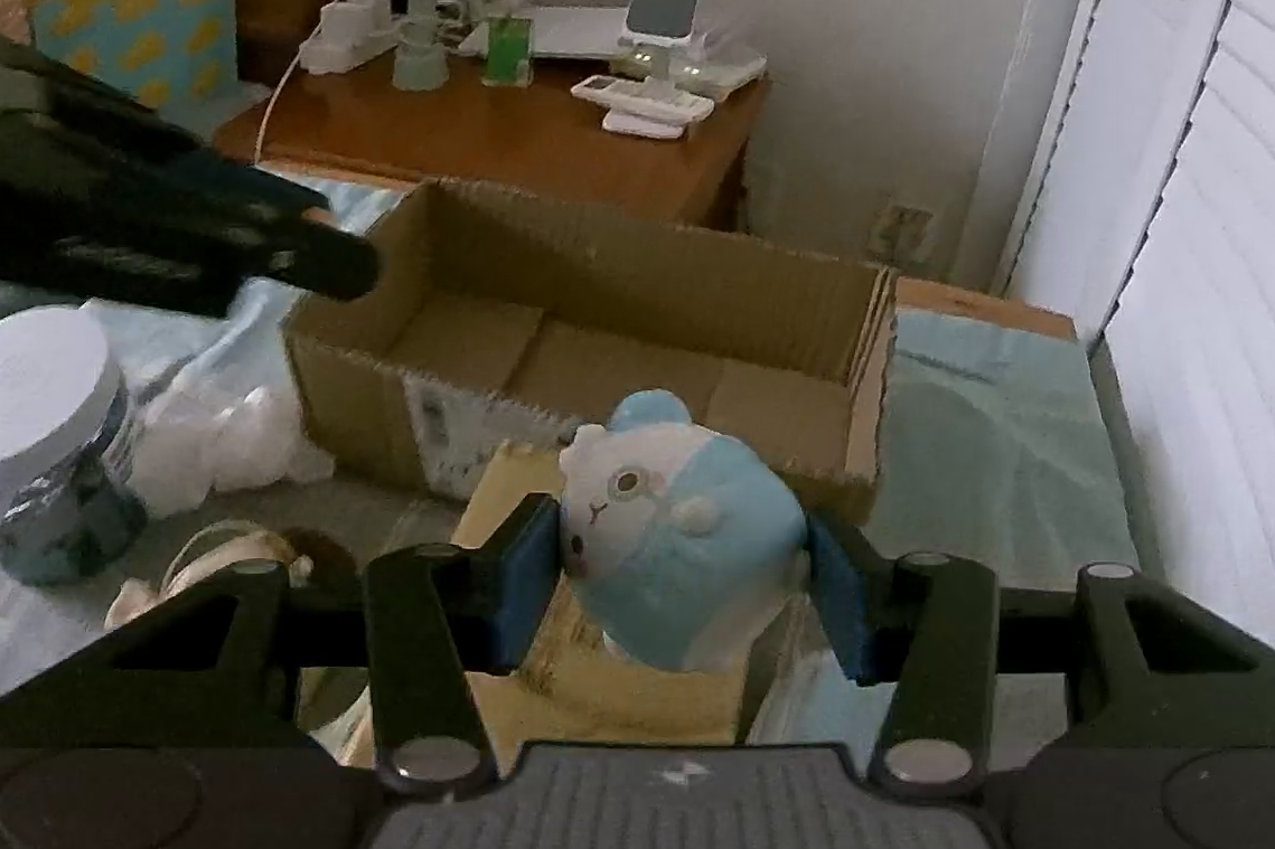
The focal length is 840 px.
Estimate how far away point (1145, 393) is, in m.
0.405
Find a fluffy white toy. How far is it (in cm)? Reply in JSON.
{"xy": [222, 443], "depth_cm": 29.5}
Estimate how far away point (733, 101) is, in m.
0.864
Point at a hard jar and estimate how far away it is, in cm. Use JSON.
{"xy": [26, 443], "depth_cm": 22.7}
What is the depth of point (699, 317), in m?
0.396
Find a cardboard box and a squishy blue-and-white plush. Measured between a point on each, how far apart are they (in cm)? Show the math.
Cardboard box: at (602, 331), depth ≈ 41.1 cm
Squishy blue-and-white plush: at (681, 533), depth ≈ 12.9 cm
Difference across the image ≈ 5.0 cm
Depth difference = 41.1 − 12.9 = 28.2 cm
Total distance = √(difference across the image² + depth difference²) = √(5.0² + 28.2²) = 28.6 cm
